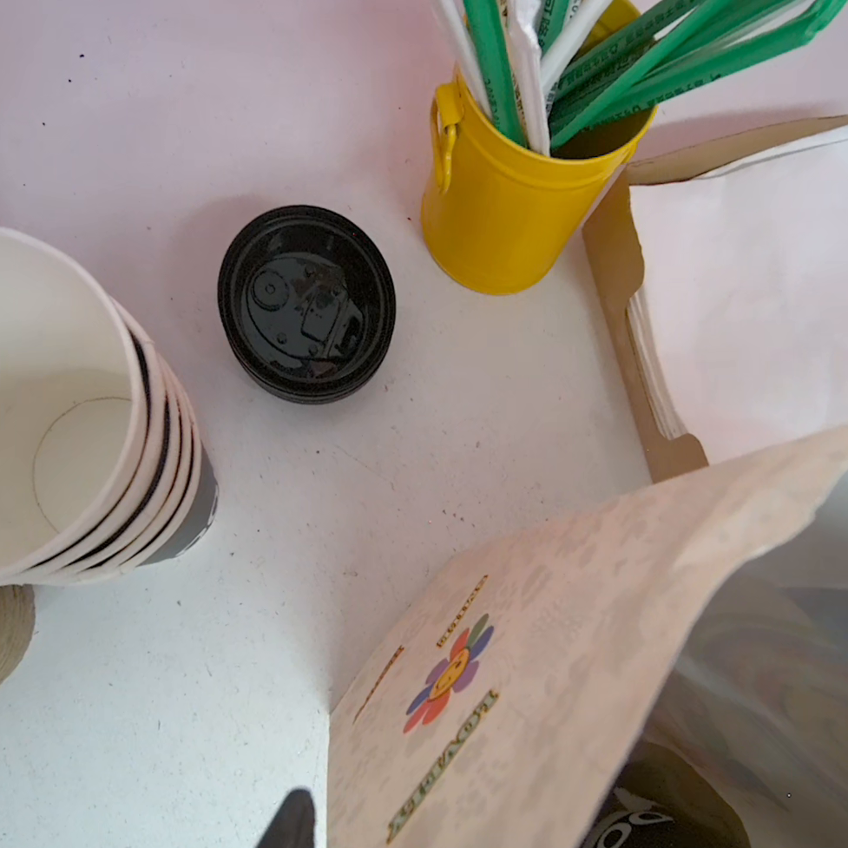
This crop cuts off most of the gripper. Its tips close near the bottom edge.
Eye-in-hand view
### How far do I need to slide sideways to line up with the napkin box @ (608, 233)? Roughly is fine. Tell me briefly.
Maybe 122 millimetres right.

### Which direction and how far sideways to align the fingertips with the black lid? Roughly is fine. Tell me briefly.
53 millimetres left, roughly.

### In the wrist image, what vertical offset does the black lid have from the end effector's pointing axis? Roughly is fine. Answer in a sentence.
Go 34 millimetres up.

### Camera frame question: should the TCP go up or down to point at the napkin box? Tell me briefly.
Up, in the image.

